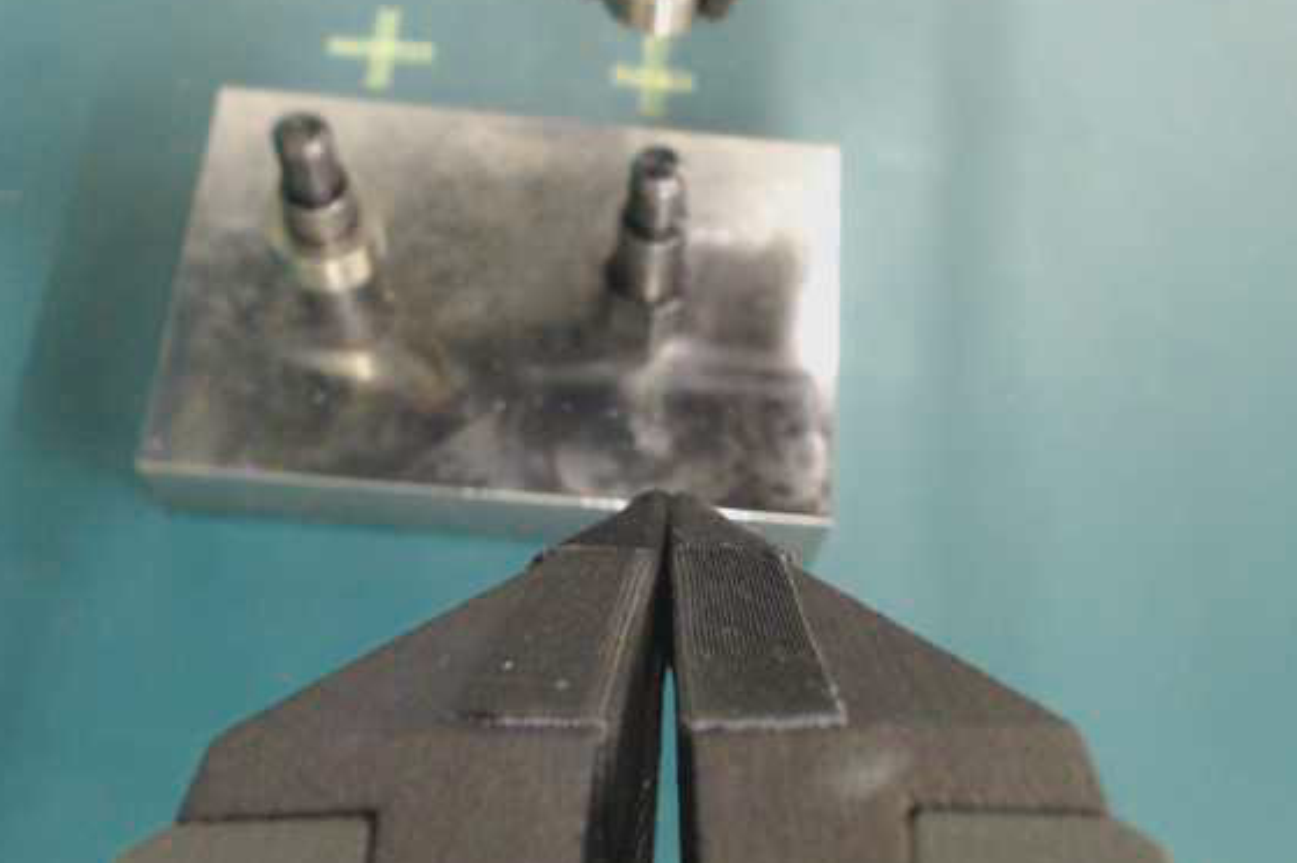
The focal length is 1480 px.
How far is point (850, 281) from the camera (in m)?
0.37
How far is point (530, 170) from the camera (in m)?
0.35
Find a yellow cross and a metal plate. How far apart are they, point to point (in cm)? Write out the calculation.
Yellow cross: at (386, 47), depth ≈ 39.0 cm
Metal plate: at (467, 393), depth ≈ 32.7 cm
Gap in the image plane ≈ 10.0 cm
Depth gap = 39.0 − 32.7 = 6.3 cm
Total distance = √(gap in the image plane² + depth gap²) = √(10.0² + 6.3²) = 11.8 cm
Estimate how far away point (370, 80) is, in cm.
38.5
